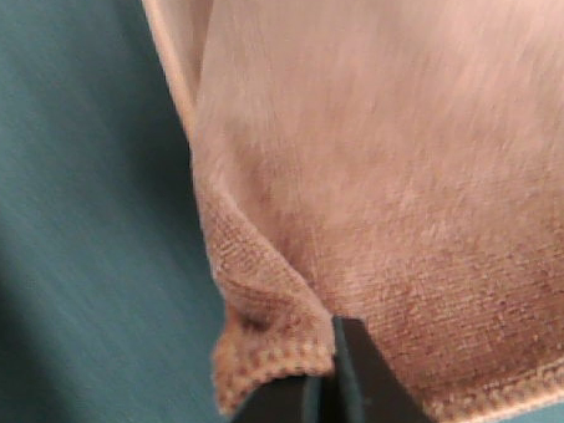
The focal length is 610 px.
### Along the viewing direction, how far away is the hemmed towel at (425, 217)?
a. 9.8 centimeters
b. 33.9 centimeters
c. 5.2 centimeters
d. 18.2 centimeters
d.

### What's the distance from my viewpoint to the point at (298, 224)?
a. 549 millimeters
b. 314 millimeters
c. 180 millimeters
c.

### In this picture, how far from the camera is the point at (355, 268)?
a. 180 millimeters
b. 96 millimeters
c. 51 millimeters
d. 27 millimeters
a.

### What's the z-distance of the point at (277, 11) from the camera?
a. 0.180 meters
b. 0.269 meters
a.

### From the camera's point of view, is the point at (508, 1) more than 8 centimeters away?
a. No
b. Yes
b.

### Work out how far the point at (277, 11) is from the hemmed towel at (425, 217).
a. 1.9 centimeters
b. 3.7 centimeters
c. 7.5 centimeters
c.

